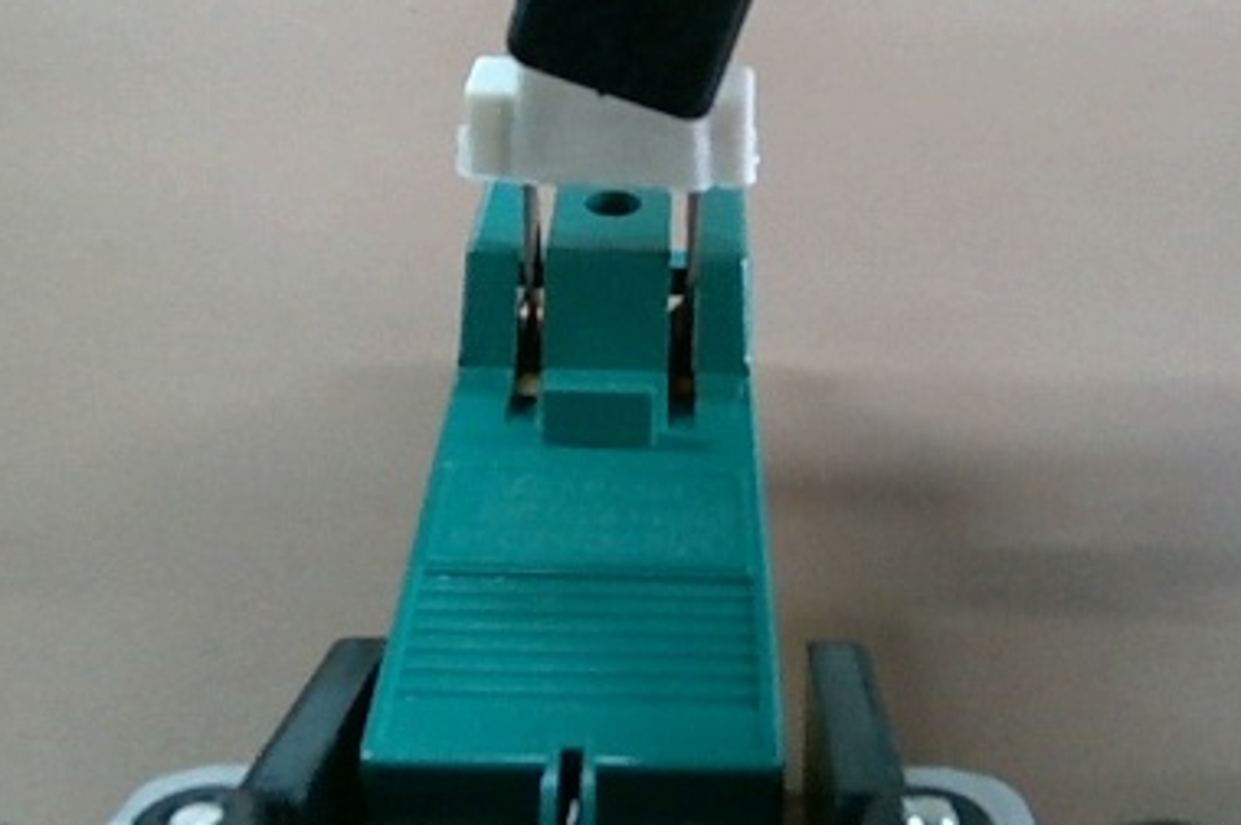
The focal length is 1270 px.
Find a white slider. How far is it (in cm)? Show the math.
Position in the image: (538, 126)
Endpoints: (467, 119), (755, 131)
Size in the image = √((755 - 467)² + (131 - 119)²) = 288 px
Physical size ≈ 3.9 cm
Depth = focal length · physical size / size in the image = 1270 · 3.9 / 288 = 17.2 cm
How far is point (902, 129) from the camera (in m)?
0.355
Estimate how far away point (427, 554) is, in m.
0.152
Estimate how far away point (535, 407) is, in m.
0.179
